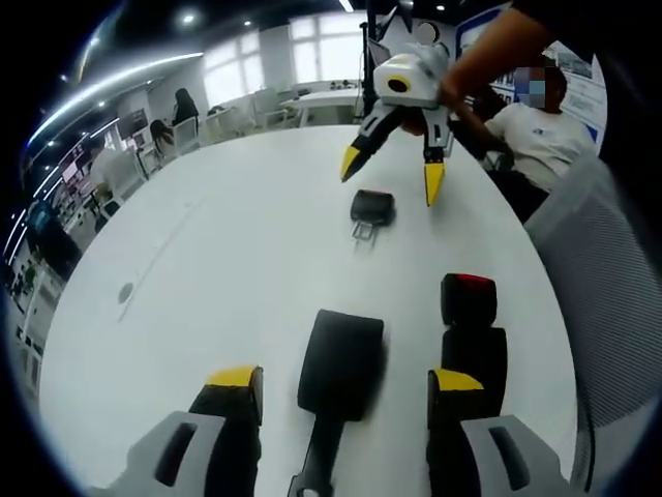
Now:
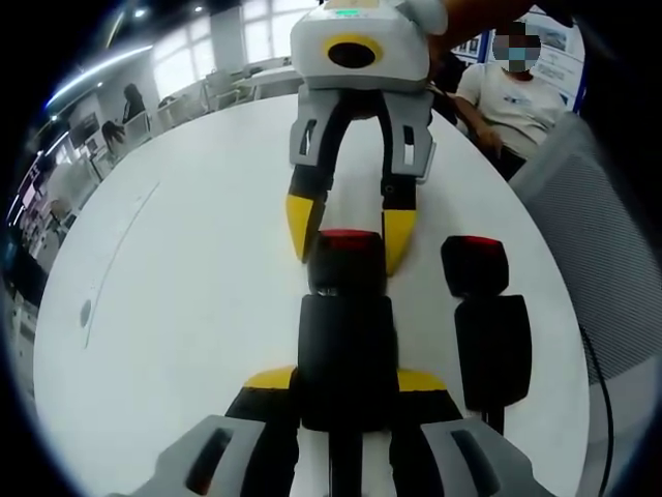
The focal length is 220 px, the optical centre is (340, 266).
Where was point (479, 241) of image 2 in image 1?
[474, 280]
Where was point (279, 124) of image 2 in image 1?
[323, 155]
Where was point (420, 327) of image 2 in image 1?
[411, 346]
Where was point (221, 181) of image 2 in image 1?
[268, 203]
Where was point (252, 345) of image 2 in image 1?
[276, 338]
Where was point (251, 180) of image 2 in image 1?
[294, 206]
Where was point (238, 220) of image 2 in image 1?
[279, 239]
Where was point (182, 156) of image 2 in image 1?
[233, 172]
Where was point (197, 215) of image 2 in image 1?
[244, 229]
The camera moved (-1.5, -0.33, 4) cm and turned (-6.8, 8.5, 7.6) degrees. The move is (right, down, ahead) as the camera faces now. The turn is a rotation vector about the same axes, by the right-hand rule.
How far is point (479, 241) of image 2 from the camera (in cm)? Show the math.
Match in image 1: (474, 280)
Lens distortion: too large to triangulate
Estimated depth: about 14.3 cm
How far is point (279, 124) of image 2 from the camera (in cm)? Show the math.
Match in image 1: (323, 155)
Lens distortion: too large to triangulate
Estimated depth: about 34.4 cm
